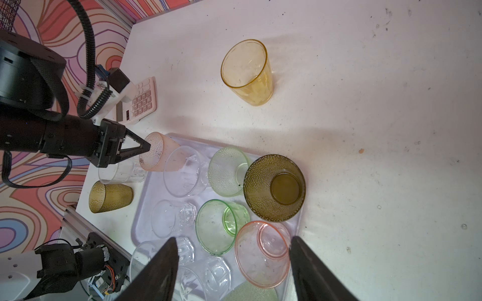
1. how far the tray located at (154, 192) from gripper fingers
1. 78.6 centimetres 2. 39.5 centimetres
2.
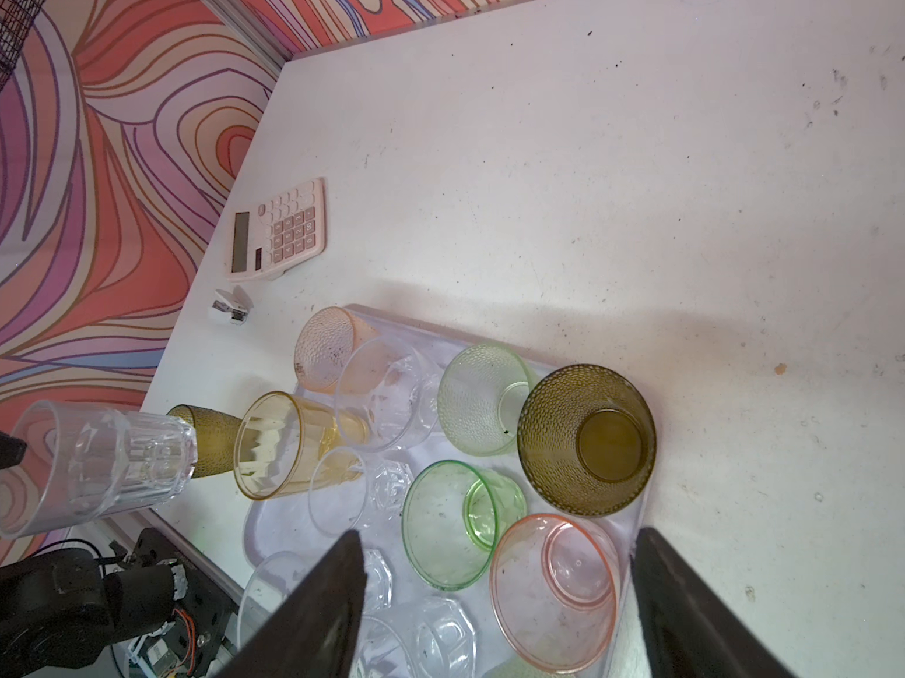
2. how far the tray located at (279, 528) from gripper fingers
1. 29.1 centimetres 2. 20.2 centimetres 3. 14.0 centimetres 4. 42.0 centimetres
4.
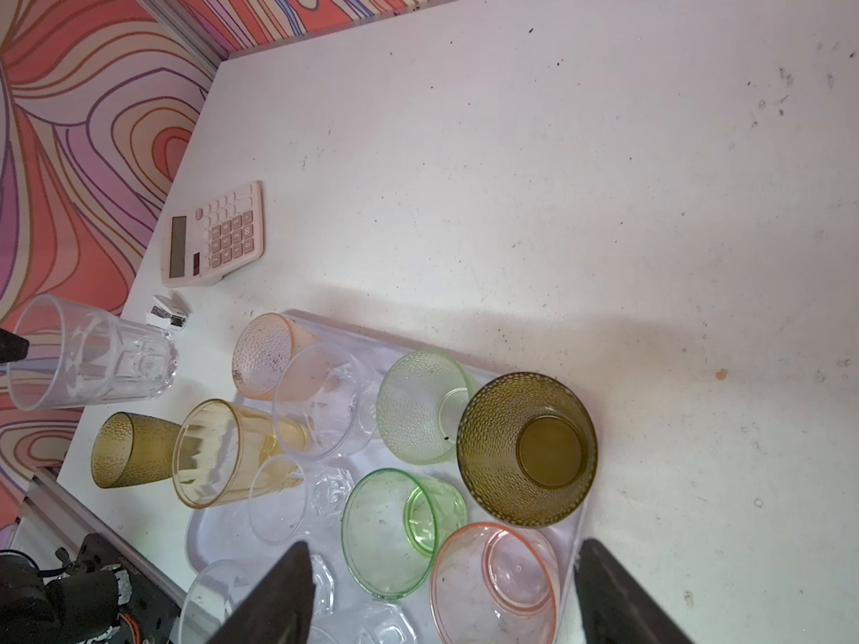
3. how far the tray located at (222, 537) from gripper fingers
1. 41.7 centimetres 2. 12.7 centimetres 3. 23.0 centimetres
1.
